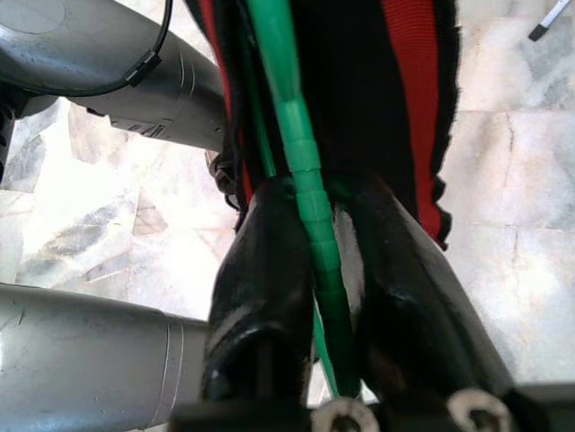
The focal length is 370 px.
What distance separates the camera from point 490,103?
86.5 cm

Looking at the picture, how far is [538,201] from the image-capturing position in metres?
0.765

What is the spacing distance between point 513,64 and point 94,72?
97.4 centimetres

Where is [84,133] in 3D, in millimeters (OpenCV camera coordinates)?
(-624, -247, 1096)

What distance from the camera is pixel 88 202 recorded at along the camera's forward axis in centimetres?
100.4

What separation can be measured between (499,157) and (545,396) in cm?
88.8

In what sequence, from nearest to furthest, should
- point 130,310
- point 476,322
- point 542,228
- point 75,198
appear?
point 476,322 < point 130,310 < point 542,228 < point 75,198

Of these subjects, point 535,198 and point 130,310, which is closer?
point 130,310

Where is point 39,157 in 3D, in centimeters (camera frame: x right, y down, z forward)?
(-77.0, -17.9, 111.4)

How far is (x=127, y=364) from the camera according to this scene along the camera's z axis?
221mm

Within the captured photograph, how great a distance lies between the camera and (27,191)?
1.079 metres

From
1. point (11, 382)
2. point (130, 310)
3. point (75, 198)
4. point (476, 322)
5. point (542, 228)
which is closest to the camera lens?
point (476, 322)

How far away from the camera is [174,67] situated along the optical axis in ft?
0.955

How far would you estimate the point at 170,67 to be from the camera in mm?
287

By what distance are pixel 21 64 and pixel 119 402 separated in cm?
21.8

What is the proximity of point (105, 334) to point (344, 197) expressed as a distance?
0.208m

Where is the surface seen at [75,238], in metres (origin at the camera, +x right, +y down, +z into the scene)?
(-0.577, 0.063, 0.978)

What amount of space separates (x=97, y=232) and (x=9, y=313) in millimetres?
840

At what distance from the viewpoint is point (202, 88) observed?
0.318 meters

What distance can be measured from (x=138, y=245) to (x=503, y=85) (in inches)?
38.81

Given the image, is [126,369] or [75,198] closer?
[126,369]

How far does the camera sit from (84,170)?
1.046m

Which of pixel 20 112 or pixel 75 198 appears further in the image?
pixel 75 198
